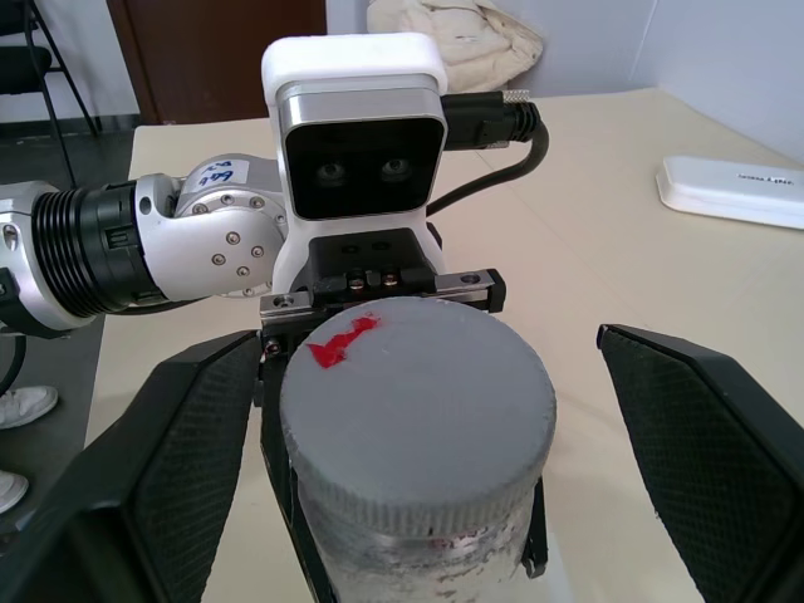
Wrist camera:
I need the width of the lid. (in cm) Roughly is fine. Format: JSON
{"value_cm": 4}

